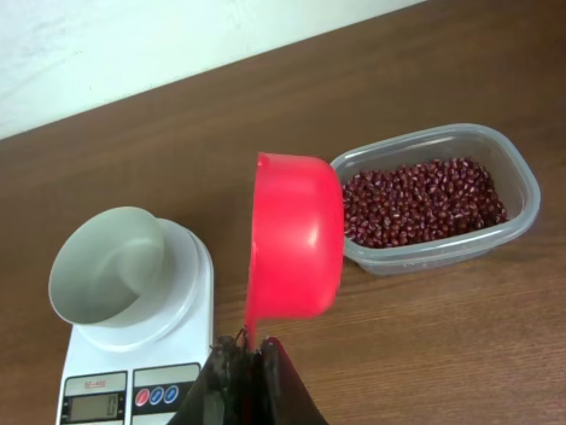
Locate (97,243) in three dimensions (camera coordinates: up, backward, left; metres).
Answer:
(-0.032, -0.390, 0.192)

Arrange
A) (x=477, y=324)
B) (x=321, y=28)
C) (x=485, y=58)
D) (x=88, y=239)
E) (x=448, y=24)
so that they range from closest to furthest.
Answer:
1. (x=477, y=324)
2. (x=88, y=239)
3. (x=485, y=58)
4. (x=448, y=24)
5. (x=321, y=28)

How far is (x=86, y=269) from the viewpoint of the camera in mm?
385

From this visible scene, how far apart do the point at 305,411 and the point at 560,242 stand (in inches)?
14.91

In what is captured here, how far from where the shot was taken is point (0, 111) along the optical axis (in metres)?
0.628

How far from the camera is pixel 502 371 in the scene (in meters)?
0.311

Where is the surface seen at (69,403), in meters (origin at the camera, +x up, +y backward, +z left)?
(-0.179, -0.351, 0.200)

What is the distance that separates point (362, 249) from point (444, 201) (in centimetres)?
10.0

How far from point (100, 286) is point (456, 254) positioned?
0.329 m

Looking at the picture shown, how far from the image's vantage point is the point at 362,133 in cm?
47.7

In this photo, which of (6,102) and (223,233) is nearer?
(223,233)

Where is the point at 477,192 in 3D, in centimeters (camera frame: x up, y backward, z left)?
(1.8, -35.6, -17.0)

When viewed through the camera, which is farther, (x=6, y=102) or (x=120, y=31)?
(x=6, y=102)

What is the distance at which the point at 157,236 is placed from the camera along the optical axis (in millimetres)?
382

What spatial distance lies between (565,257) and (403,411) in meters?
0.190

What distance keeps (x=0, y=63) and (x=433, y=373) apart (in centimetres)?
70.2

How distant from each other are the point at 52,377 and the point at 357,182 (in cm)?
37.0

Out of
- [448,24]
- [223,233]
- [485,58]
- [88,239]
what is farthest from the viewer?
[448,24]

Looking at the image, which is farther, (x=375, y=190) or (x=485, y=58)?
(x=485, y=58)

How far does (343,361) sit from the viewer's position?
33.9 cm

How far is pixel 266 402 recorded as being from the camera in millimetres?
65

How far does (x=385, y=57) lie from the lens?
544mm

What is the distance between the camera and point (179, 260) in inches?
15.22
